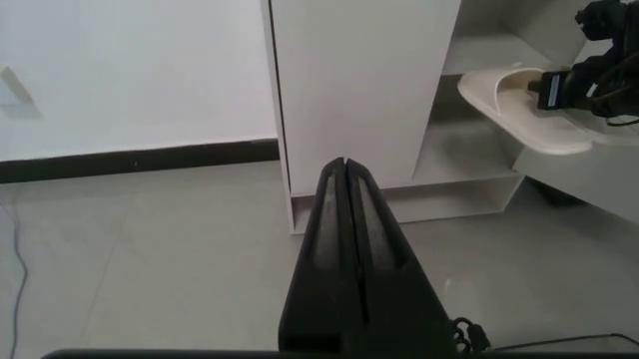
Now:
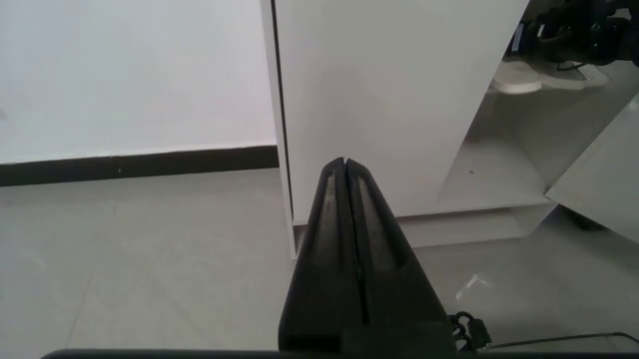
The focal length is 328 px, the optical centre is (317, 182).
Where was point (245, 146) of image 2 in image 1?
[248, 139]
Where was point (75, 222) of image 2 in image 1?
[97, 210]
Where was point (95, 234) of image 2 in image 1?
[116, 219]
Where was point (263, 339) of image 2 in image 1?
[268, 301]
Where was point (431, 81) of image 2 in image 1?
[398, 62]
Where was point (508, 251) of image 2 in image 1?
[484, 223]
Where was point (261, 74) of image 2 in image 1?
[261, 73]
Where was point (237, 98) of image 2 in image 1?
[241, 95]
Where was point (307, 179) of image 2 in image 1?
[302, 150]
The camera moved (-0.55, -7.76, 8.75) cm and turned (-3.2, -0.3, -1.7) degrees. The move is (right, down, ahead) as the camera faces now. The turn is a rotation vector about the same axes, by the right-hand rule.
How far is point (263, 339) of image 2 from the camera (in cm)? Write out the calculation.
Match in image 1: (268, 301)
Lens distortion: small
Without the rotation = (268, 301) rotated by (3.2, 0.3, 1.7) degrees = (267, 279)
Disparity in y = 279 − 339 = -60 px
Pixels from centre = 279 − 182 = 97 px
Depth = (focal length × move down − pixels from centre × move ahead) / disparity = (328 × (-7.76) − 97 × 8.75) / (-60) = (-2545.28 − 848.75) / (-60) = -3394.03 / (-60) = 56.6 cm
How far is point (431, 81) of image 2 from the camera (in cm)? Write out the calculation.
Match in image 1: (398, 62)
Lens distortion: small
Without the rotation = (398, 62) rotated by (3.2, 0.3, 1.7) degrees = (406, 43)
Disparity in y = 43 − 81 = -38 px
Pixels from centre = 43 − 182 = -139 px
Depth = (focal length × move down − pixels from centre × move ahead) / disparity = (328 × (-7.76) − (-139) × 8.75) / (-38) = (-2545.28 − (-1216.25)) / (-38) = -1329.03 / (-38) = 35.0 cm
